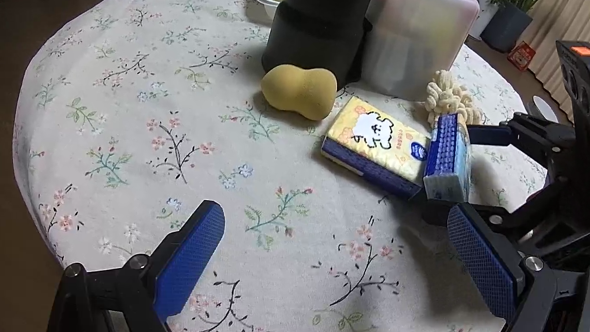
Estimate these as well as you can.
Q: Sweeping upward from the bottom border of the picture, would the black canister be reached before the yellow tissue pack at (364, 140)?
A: no
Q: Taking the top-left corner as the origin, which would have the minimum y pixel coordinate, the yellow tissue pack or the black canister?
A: the black canister
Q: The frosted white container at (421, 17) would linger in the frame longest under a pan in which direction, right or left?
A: right
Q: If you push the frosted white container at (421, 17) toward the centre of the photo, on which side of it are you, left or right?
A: right
